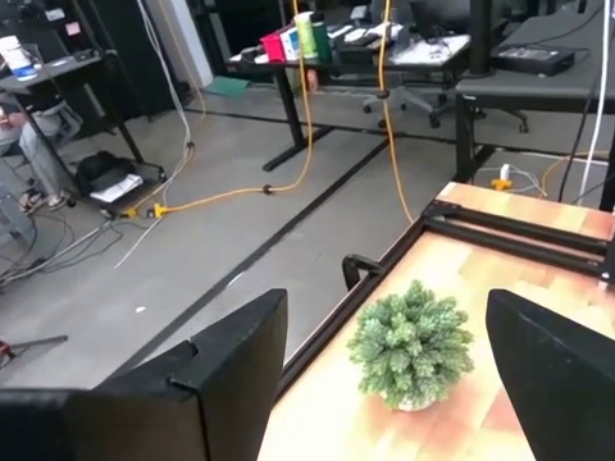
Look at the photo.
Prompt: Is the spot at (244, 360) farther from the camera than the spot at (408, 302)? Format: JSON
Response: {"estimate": false}

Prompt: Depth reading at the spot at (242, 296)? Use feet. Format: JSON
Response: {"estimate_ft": 7.2}

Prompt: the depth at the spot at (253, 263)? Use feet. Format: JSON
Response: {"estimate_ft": 7.9}

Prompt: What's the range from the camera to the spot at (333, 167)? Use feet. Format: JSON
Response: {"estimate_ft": 10.4}

